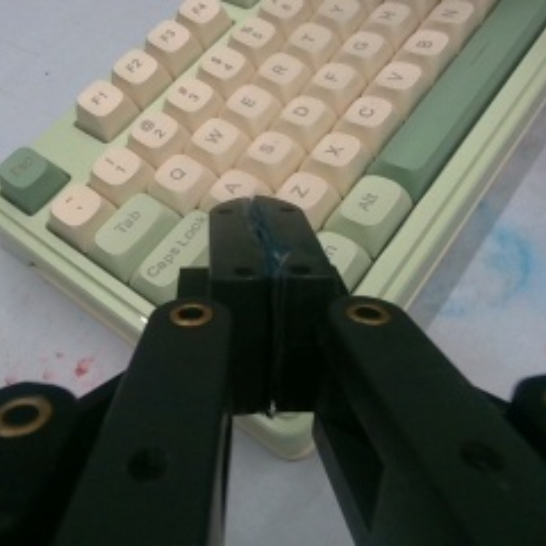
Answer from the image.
Edge to edge, how wide is the Tab key? In mm, please.
Answer: 16mm.
Depth reading at the Tab key? In mm, please.
Answer: 152mm.
